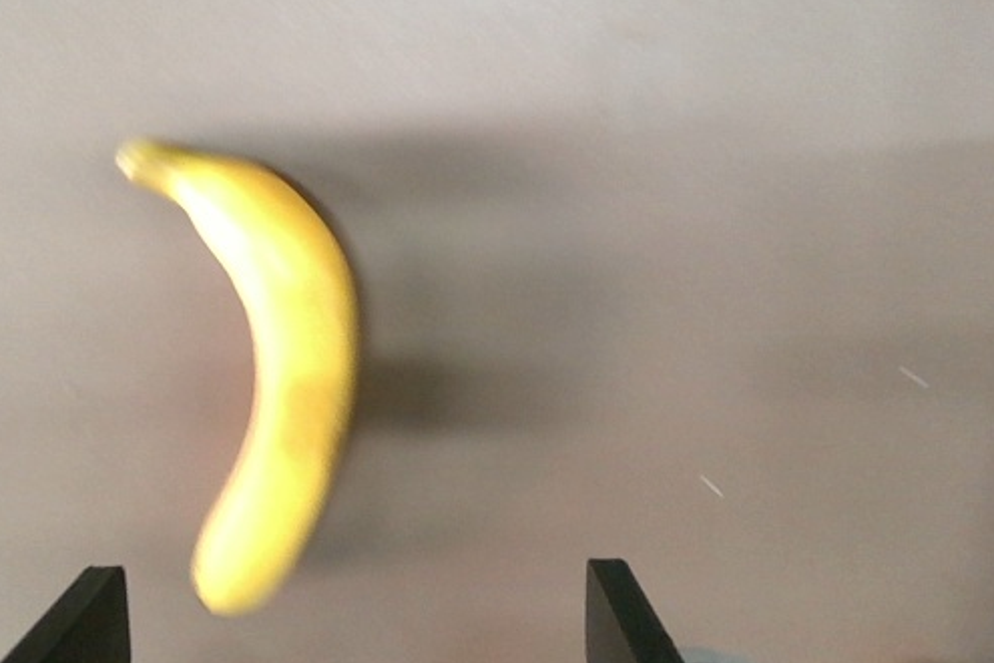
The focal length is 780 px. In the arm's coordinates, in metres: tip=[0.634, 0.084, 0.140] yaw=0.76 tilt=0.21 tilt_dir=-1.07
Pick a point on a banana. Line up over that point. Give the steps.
Banana: pixel (272, 242)
Going straight down, the gripper lands at: (404, 333)
Error right in the image: about -0.044 m
Error up in the image: about 0.044 m
Image right, in the arm's axes = (cos(yaw), sin(yaw)) = (cos(0.76), sin(0.76)) = (0.725, 0.689)
Image up, in the arm's axes = (-sin(yaw), cos(yaw)) = (-0.689, 0.725)
Move = error right * image right + error up * image up = -0.044 * (0.725, 0.689) + 0.044 * (-0.689, 0.725) = (-0.062, 0.002) m
New position = tip + move = (0.634, 0.084) + (-0.062, 0.002) = (0.572, 0.086) m
Distance to move = sqrt((-0.062)^2 + 0.002^2) = 0.062 m
Lined up before moving (within 0.02 m)? 0.062 >= 0.02, so no
